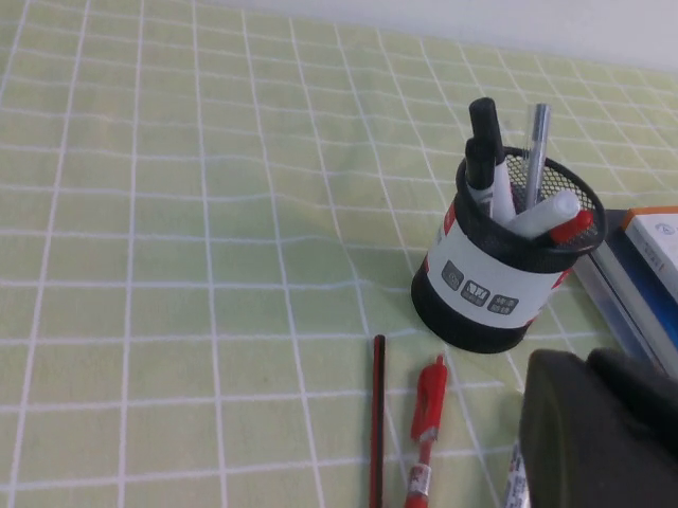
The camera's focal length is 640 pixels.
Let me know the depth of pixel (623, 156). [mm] 629 millimeters
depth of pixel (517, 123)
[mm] 628 millimeters
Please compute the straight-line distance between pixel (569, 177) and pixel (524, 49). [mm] 415 millimeters
